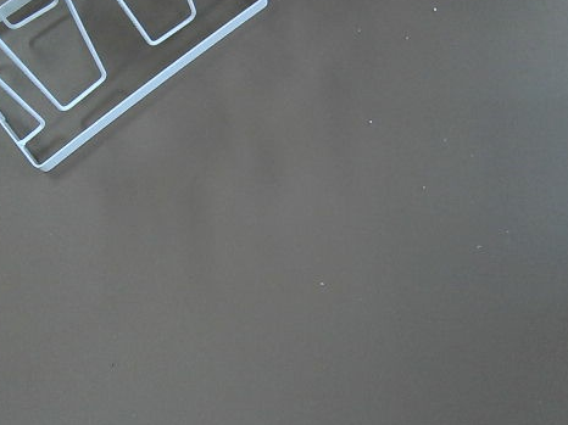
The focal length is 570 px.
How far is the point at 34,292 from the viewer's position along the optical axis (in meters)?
0.423

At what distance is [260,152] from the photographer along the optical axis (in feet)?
1.451

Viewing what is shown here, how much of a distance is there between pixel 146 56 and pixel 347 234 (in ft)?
0.707

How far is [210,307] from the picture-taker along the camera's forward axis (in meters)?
0.422

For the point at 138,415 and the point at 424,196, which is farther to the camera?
the point at 424,196

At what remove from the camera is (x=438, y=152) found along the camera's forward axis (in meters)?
0.444

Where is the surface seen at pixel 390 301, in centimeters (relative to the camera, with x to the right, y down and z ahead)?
(7.9, 6.6, 42.4)

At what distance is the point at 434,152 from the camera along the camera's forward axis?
444mm

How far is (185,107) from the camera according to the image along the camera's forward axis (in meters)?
0.448

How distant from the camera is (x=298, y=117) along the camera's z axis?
0.447 meters

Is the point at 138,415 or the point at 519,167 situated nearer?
the point at 138,415

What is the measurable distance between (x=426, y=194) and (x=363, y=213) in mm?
51

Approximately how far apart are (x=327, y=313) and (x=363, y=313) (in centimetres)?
2.7

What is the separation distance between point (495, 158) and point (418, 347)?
0.157 metres

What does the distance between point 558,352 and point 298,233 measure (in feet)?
0.687

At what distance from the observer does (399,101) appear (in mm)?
450

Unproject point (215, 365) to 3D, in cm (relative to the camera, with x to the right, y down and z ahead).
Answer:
(-5.0, 11.2, 41.5)

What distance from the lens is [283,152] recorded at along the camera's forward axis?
44.3 centimetres

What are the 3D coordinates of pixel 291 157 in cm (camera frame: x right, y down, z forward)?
(0.6, -4.3, 44.2)

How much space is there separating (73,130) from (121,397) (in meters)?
0.207
